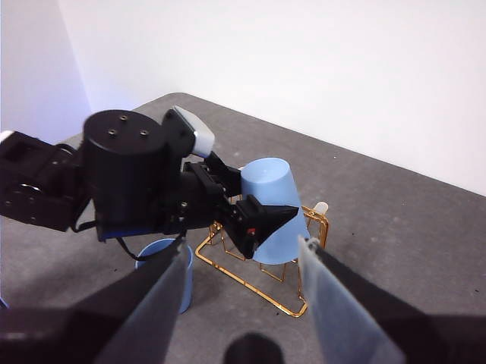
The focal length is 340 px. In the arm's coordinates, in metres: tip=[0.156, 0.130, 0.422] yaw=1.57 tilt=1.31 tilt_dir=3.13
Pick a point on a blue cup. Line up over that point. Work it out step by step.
Blue cup: at (150, 248)
Spot straight below the gripper: below the image
Offset right in the image ≈ -0.138 m
Offset up in the image ≈ 0.270 m
Image right, in the arm's axes = (cos(yaw), sin(yaw)) = (cos(1.57), sin(1.57)) = (0.001, 1.000)
Image up, in the arm's axes = (-sin(yaw), cos(yaw)) = (-1.000, 0.001)
Move = offset right × image right + offset up × image up = -0.138 × (0.001, 1.000) + 0.270 × (-1.000, 0.001) = (-0.270, -0.138) m
Target = tip + move = (0.156, 0.130) + (-0.270, -0.138) = (-0.114, -0.008) m
Distance to move = √((-0.270)² + (-0.138)²) = 0.303 m
Lined up already (within 0.02 m)? 0.303 ≥ 0.02, so no
